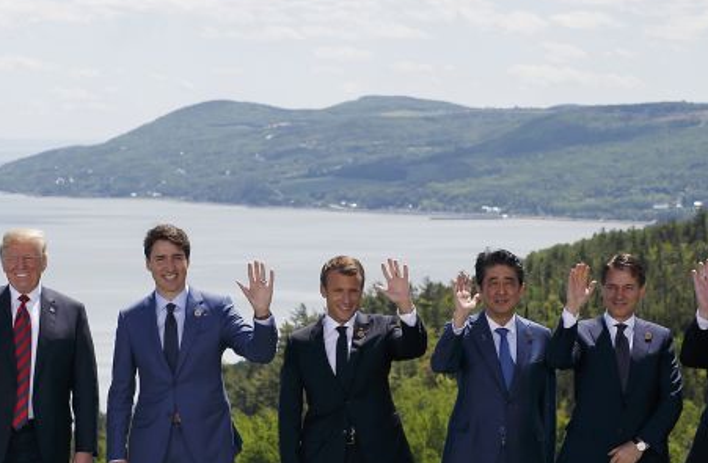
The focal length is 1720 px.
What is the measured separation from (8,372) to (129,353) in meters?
0.63

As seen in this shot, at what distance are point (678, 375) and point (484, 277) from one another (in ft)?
3.95

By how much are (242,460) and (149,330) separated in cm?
5077

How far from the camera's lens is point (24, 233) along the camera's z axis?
27.8 feet

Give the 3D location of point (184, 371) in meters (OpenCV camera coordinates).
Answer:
(-0.84, 0.69, 8.51)

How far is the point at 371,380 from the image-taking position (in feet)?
28.2

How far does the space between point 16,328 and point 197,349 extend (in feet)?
3.06

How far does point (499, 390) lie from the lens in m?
8.74

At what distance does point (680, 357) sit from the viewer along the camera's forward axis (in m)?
8.98

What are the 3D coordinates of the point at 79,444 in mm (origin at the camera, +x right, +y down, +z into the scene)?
(-1383, 1078, 8582)

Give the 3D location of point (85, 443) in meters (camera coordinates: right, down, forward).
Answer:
(-1.34, 1.06, 8.54)

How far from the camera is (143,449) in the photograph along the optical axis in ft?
28.0

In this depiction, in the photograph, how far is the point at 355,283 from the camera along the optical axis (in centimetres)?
829

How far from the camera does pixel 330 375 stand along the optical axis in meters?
8.62

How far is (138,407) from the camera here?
8.60 m

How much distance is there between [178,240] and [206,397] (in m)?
0.81

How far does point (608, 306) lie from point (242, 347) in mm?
1826

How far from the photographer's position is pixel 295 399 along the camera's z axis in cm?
859
